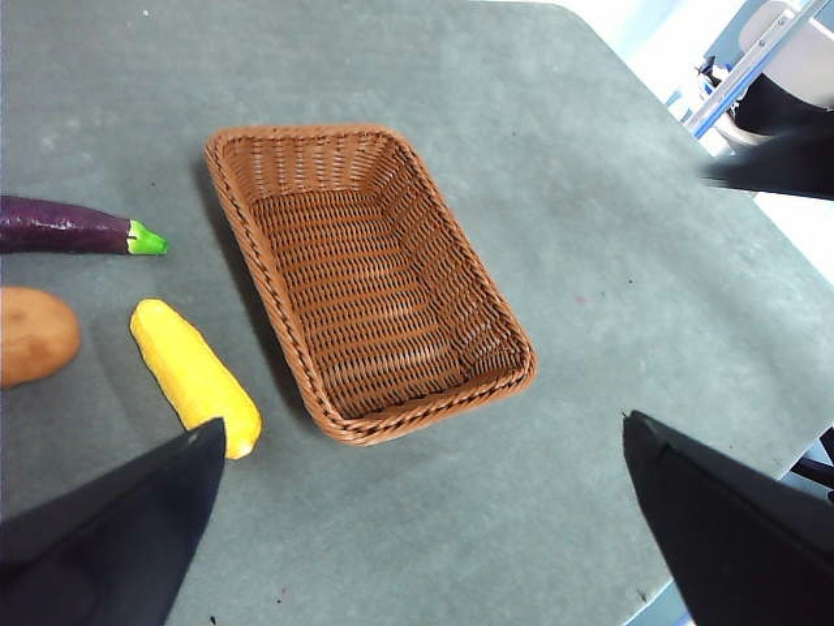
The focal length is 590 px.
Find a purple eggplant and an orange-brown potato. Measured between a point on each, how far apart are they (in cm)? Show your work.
Purple eggplant: at (65, 226), depth ≈ 43.3 cm
Orange-brown potato: at (33, 337), depth ≈ 35.9 cm
Offset in the image plane ≈ 8.2 cm
Depth offset = 43.3 − 35.9 = 7.4 cm
Straight-line distance = √(offset in the image plane² + depth offset²) = √(8.2² + 7.4²) = 11.0 cm
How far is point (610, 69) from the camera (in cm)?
96.0
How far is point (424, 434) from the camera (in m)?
0.471
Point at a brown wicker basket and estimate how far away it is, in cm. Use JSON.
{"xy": [366, 261], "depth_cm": 54.8}
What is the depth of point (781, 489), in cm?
9.4
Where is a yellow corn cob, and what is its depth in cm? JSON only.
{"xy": [193, 376], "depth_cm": 39.0}
